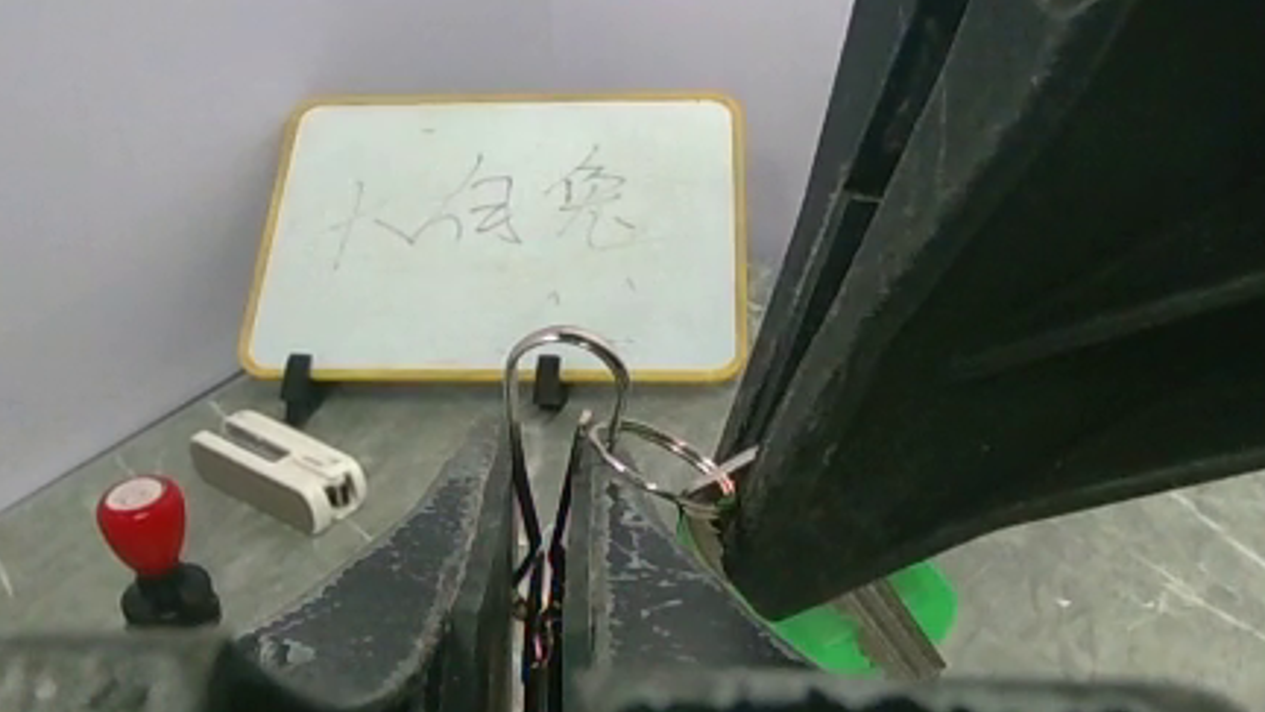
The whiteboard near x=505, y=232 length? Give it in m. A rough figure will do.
Roughly 0.30 m
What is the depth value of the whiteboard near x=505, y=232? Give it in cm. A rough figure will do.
Roughly 71 cm
